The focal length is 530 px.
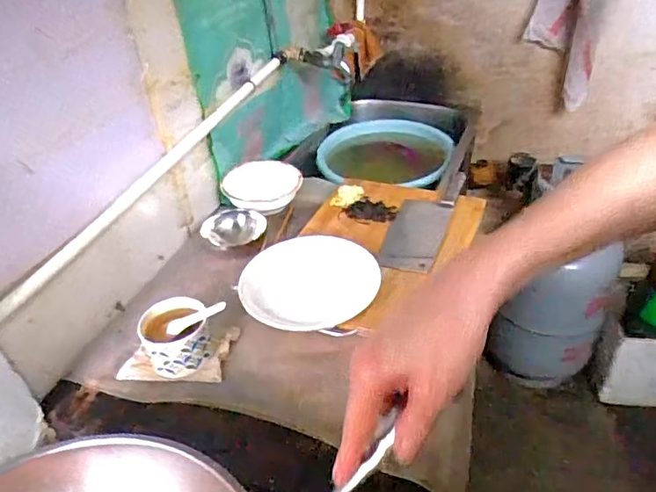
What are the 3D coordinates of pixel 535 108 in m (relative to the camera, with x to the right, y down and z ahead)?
(0.611, -0.404, 1.564)

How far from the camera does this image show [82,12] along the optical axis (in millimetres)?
689

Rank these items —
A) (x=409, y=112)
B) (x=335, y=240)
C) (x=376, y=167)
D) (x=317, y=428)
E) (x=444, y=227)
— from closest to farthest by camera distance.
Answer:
(x=317, y=428) → (x=335, y=240) → (x=444, y=227) → (x=409, y=112) → (x=376, y=167)

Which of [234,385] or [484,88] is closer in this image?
[234,385]

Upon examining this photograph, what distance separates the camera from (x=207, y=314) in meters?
0.706

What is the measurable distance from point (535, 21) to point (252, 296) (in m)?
1.189

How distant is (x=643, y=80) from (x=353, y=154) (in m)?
0.790

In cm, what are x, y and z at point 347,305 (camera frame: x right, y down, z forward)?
(2.8, 8.5, 76.3)

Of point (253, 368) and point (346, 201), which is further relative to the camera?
point (346, 201)

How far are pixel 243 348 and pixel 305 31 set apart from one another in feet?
2.538

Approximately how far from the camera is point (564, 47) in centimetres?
148.3

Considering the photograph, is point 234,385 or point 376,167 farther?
point 376,167

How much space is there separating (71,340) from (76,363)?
0.033 meters

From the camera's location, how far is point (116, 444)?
50.3 cm

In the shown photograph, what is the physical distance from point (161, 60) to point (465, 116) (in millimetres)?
933

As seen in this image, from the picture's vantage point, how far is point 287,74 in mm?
1169

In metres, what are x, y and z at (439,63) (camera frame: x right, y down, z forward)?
(0.289, -0.474, 1.384)

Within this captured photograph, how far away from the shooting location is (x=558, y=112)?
1.570 meters

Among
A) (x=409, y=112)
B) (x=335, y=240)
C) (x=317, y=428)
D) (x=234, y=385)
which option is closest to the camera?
(x=317, y=428)

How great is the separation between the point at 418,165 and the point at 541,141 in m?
0.404

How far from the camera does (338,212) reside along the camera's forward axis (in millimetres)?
991

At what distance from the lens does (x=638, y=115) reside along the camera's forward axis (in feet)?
4.857

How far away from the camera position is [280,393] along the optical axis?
0.676 metres
